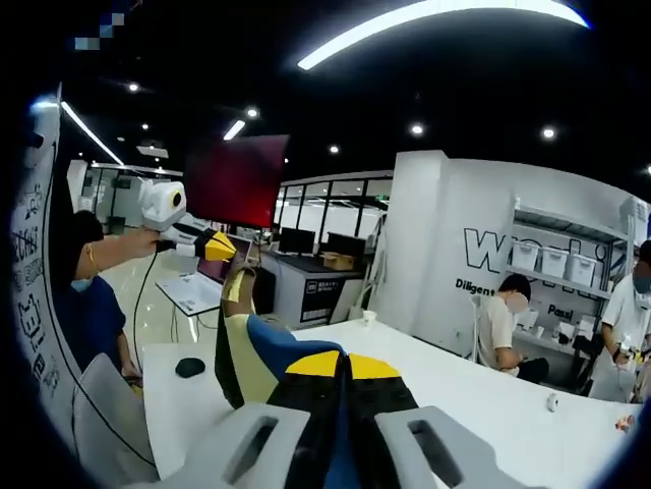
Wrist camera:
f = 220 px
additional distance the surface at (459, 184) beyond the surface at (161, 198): 2.2 metres.
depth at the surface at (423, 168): 2.6 metres.
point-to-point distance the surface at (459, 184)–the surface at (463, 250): 0.9 metres.
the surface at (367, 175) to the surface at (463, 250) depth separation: 1.7 metres.
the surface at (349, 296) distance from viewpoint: 2.9 metres.
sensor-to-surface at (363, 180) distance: 4.2 metres.
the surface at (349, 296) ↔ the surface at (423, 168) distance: 2.0 metres.
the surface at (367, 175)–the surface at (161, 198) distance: 4.3 metres.
